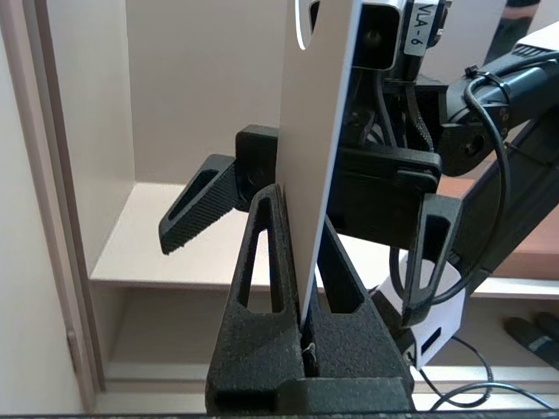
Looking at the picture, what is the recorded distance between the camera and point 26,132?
0.51 meters

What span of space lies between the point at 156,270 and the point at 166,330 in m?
0.28

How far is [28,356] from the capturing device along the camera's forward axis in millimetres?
531

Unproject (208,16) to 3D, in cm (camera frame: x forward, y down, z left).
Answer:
(88.2, -45.4, 16.9)

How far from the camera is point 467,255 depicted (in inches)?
16.55

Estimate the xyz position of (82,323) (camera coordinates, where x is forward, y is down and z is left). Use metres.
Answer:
(0.715, 0.227, 0.392)

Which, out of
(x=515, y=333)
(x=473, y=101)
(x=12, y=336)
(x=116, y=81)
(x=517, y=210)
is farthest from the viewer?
(x=515, y=333)

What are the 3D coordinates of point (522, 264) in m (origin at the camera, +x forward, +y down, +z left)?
(0.875, 0.122, -0.533)

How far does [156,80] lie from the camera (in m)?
0.93

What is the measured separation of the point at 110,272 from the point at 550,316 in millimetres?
1162

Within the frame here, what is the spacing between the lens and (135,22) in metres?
0.86

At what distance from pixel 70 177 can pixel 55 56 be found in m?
0.19

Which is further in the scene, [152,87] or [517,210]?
[152,87]

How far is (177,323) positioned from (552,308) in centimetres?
106.1

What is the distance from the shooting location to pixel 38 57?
0.50 metres

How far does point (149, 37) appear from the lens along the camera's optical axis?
34.69 inches

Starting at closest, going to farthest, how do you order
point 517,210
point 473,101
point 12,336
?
1. point 473,101
2. point 517,210
3. point 12,336

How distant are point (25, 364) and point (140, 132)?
0.63m

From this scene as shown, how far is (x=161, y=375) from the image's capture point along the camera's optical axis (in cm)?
88.9

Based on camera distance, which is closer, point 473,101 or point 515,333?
point 473,101

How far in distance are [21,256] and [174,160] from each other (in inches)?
22.33

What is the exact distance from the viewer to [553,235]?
926mm
